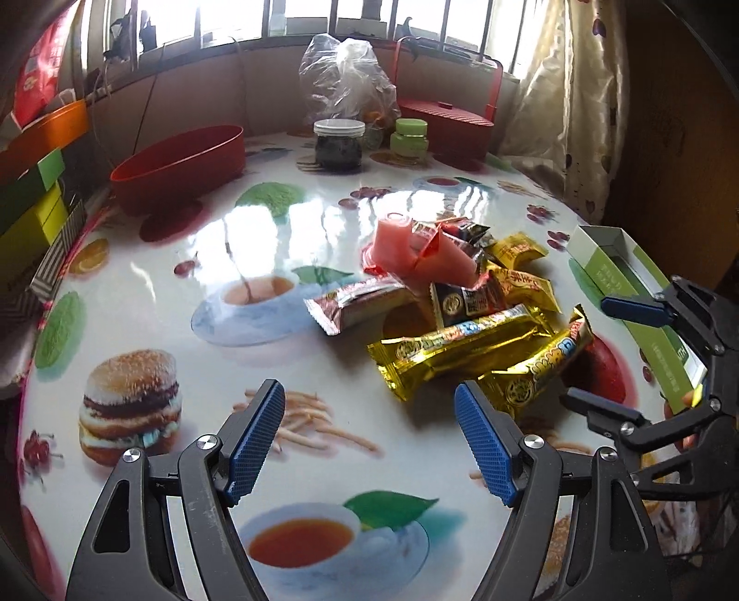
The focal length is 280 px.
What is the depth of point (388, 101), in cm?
39.3
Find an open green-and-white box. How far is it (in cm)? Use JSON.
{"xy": [609, 271], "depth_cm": 22.0}
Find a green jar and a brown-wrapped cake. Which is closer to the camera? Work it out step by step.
Green jar: pixel (410, 134), depth ≈ 36.3 cm
Brown-wrapped cake: pixel (355, 300), depth ≈ 17.0 cm
Depths: 17.0 < 36.3
Answer: brown-wrapped cake
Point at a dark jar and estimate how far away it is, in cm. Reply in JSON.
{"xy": [339, 145], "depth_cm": 32.9}
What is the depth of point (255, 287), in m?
0.197
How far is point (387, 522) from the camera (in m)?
0.109
